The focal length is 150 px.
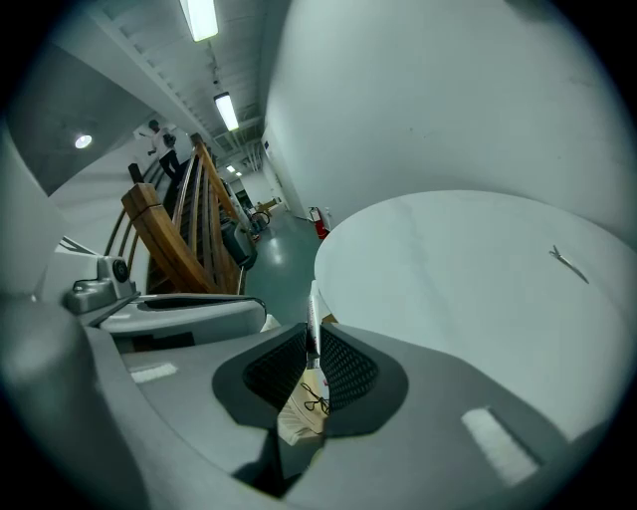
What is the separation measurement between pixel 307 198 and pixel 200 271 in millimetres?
1741

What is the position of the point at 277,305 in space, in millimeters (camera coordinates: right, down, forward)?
(-374, 507, 1389)

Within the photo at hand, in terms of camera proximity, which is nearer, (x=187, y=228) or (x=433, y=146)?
(x=433, y=146)

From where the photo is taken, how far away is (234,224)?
2033 mm

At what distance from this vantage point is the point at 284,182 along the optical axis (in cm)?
289.1

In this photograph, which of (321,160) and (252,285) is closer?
(321,160)

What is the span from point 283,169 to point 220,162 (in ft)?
7.63

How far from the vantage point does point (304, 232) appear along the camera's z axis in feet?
8.52

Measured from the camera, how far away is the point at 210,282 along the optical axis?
0.95 meters

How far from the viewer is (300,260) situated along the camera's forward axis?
1.90 metres

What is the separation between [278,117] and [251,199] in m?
2.79

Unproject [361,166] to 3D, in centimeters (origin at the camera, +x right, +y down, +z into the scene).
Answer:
(28.0, -52.5, 82.0)

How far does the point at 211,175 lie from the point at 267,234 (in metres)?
1.61

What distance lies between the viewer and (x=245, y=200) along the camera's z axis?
13.003 feet

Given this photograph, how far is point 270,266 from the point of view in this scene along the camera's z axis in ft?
6.70

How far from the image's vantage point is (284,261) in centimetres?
202.0

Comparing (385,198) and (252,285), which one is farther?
(252,285)

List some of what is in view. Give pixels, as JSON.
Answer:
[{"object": "thin white stick", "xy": [313, 310]}]
